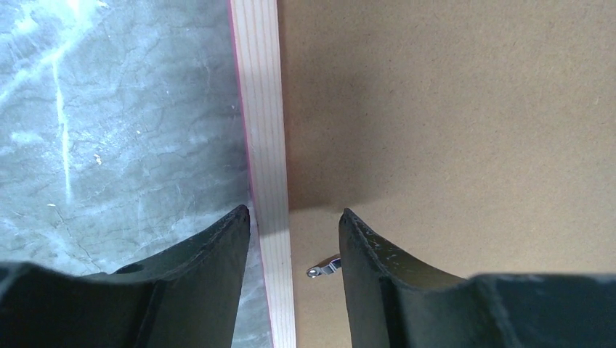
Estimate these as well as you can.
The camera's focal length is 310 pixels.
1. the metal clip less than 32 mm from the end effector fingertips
No.
